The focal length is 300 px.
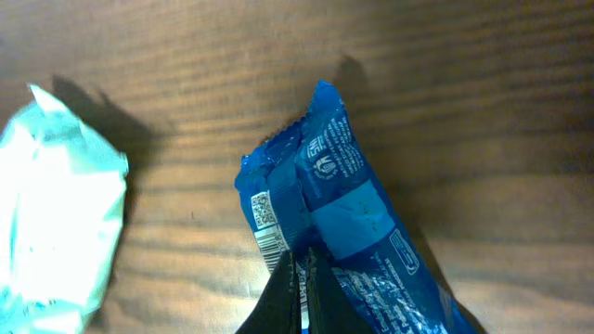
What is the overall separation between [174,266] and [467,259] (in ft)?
0.412

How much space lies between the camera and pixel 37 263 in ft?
0.396

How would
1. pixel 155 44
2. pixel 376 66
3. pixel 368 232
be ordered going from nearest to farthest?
pixel 368 232, pixel 376 66, pixel 155 44

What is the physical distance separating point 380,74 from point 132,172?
4.90 inches

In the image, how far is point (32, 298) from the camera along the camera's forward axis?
5.03 inches

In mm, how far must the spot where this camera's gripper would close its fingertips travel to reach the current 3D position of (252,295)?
47

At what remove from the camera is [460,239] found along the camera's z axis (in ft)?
0.378

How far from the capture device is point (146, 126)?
14.6 cm

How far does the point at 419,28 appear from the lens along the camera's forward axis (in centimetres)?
12.1

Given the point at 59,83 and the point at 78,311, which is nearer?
the point at 78,311

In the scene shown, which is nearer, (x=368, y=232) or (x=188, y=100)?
(x=368, y=232)

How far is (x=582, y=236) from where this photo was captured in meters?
0.107

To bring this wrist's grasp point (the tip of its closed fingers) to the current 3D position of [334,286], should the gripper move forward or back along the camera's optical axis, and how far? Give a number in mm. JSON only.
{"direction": "back", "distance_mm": 26}

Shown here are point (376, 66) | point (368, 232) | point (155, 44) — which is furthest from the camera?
point (155, 44)

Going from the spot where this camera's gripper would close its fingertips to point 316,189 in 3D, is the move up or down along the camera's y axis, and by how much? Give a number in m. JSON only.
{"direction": "up", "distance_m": 0.027}

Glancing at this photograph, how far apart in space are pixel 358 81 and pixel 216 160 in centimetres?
7.1

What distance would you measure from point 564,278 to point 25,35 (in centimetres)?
27.6

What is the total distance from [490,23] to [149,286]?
18.6 centimetres

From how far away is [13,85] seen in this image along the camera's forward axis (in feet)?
0.543

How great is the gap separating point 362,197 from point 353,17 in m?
0.078

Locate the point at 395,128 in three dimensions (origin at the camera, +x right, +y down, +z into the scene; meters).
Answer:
(0.041, -0.015, 0.122)

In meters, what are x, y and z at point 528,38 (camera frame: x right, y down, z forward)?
(0.088, -0.048, 0.112)

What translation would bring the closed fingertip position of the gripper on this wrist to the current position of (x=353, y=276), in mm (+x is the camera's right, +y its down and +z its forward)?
(20, 3, 7)

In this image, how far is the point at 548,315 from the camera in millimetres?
108

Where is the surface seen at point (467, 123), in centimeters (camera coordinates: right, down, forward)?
(6.7, -1.6, 11.6)

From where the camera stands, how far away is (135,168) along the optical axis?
0.147 meters

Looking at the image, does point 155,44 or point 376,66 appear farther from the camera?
point 155,44
